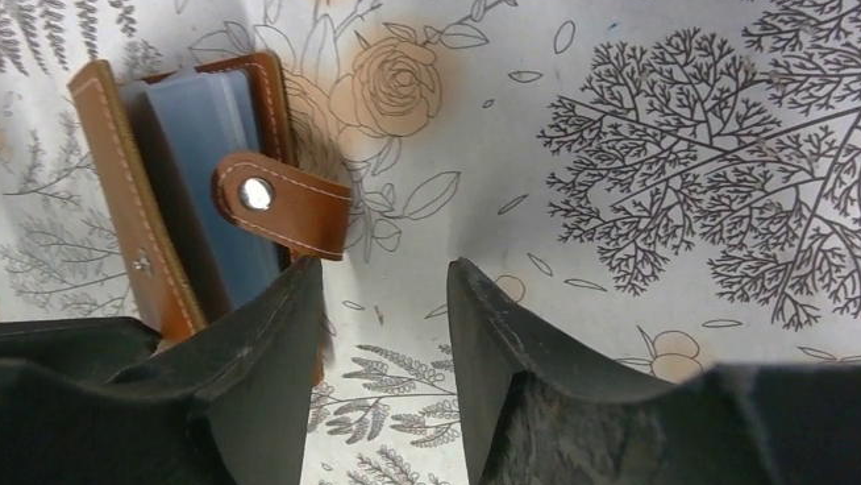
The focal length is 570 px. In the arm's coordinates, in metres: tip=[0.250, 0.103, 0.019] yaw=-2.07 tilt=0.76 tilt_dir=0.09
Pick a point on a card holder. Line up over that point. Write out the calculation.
Card holder: at (302, 222)
Going straight down, the gripper lands at: (409, 253)
Gap right in the image ≈ -0.021 m
Gap up in the image ≈ 0.012 m
Image right, in the arm's axes = (cos(yaw), sin(yaw)) = (cos(-2.07), sin(-2.07)) = (-0.479, -0.878)
Image up, in the arm's axes = (-sin(yaw), cos(yaw)) = (0.878, -0.479)
Move = gap right × image right + gap up × image up = -0.021 × (-0.479, -0.878) + 0.012 × (0.878, -0.479) = (0.021, 0.013) m
Target = tip + move = (0.250, 0.103) + (0.021, 0.013) = (0.271, 0.116) m
Distance to move = √(0.021² + 0.013²) = 0.025 m
Lined up before moving (within 0.02 m)? 0.025 ≥ 0.02, so no
